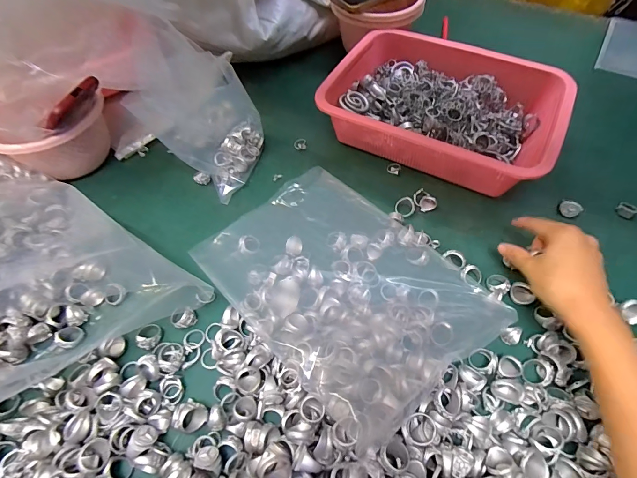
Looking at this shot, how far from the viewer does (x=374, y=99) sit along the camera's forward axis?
51.3cm

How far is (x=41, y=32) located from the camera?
438mm

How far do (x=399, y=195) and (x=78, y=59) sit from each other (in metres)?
0.481

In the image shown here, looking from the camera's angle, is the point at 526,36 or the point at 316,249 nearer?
the point at 316,249

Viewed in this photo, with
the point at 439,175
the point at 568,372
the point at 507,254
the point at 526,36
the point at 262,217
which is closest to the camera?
the point at 568,372

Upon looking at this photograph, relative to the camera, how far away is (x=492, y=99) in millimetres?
518

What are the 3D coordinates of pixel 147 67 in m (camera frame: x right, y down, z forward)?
(-0.248, -0.248, 0.514)

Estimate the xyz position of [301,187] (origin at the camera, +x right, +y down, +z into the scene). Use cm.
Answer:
(-2.1, -6.5, 45.4)

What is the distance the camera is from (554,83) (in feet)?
1.607

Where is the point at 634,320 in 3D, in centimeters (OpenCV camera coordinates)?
(32.6, 8.4, 36.7)

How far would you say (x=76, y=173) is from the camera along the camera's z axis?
1.625 feet

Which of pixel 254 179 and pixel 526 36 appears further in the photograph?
pixel 526 36

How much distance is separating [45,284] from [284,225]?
269mm

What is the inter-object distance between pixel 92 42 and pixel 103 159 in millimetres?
159

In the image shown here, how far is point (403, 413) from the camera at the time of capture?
0.311 metres

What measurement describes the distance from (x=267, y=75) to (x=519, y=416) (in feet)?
1.987

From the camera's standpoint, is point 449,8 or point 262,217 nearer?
point 262,217

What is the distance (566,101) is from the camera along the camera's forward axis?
17.90 inches

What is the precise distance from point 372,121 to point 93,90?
14.00 inches

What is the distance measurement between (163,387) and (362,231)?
27.1cm

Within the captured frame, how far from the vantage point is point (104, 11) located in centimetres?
48.9

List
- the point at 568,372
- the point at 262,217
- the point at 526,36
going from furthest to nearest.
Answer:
the point at 526,36 → the point at 262,217 → the point at 568,372

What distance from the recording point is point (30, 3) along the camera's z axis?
417 millimetres
